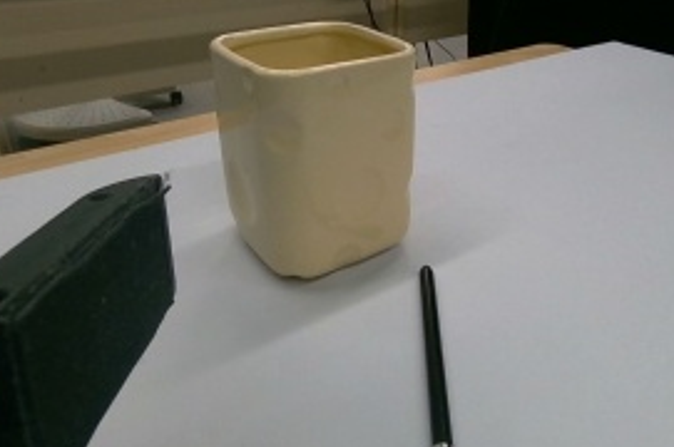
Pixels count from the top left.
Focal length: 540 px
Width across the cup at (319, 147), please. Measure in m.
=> 0.097 m
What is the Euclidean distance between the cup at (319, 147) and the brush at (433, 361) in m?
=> 0.102 m
